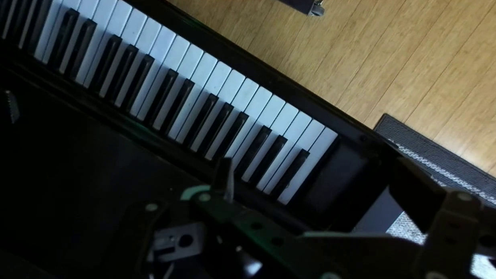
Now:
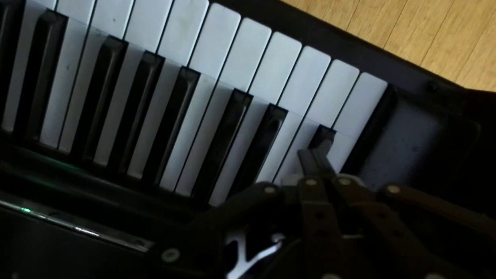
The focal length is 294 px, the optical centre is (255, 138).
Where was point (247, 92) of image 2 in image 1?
[269, 128]
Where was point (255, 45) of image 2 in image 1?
[276, 107]
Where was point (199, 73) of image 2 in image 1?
[248, 116]
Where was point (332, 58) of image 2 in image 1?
[312, 118]
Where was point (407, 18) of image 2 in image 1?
[413, 65]
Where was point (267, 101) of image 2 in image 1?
[278, 133]
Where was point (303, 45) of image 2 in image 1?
[299, 110]
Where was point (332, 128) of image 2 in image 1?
[308, 151]
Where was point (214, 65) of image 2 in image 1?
[256, 113]
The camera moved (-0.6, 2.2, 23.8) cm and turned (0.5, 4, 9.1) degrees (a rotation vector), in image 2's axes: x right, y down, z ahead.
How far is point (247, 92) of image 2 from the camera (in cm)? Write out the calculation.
Same point in image 1: (269, 128)
Lens distortion: small
Without the rotation = (269, 128) rotated by (-0.5, -4, -9.1) degrees = (247, 130)
Parallax in y = 130 - 92 = 38 px
Pixels from centre = 130 - 138 = -8 px
Depth = (focal length × move down - pixels from centre × move ahead) / parallax = (294 × 2.2 - (-8) × 23.8) / 38 = (646.8 - (-190.4)) / 38 = 837.2 / 38 = 22.0 cm
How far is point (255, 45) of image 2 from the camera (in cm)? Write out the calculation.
Same point in image 1: (276, 107)
Lens distortion: small
Without the rotation = (276, 107) rotated by (-0.5, -4, -9.1) degrees = (251, 108)
Parallax in y = 108 - 45 = 63 px
Pixels from centre = 108 - 138 = -30 px
Depth = (focal length × move down - pixels from centre × move ahead) / parallax = (294 × 2.2 - (-30) × 23.8) / 63 = (646.8 - (-714)) / 63 = 1360.8 / 63 = 21.6 cm
